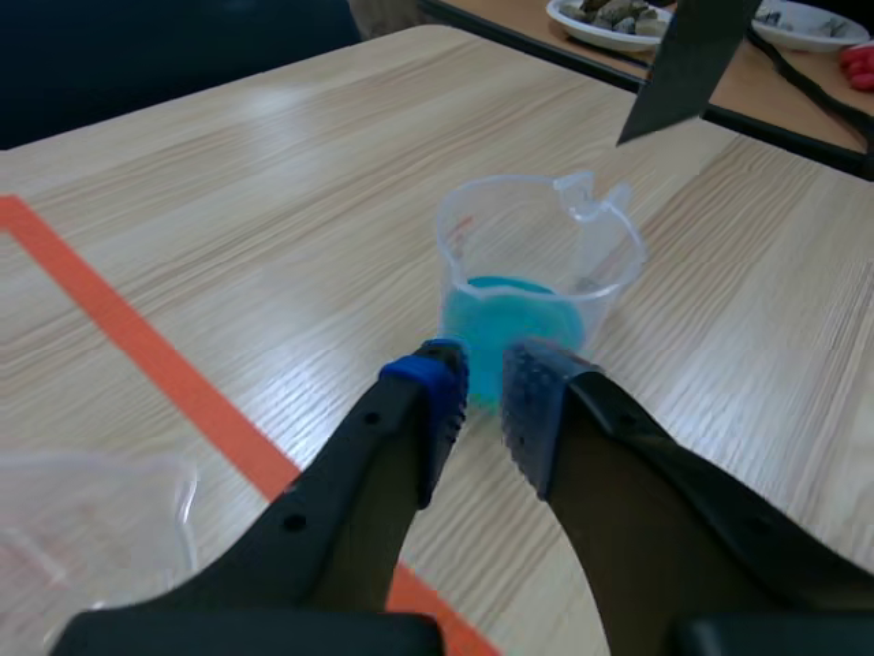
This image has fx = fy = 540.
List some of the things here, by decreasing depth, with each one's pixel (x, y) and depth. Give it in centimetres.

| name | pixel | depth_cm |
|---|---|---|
| gray stone | [652, 28] | 64.3 |
| gray stone | [627, 25] | 62.6 |
| white plate | [593, 36] | 62.3 |
| clear plastic measuring cup | [545, 257] | 30.3 |
| clear plastic container | [79, 532] | 22.6 |

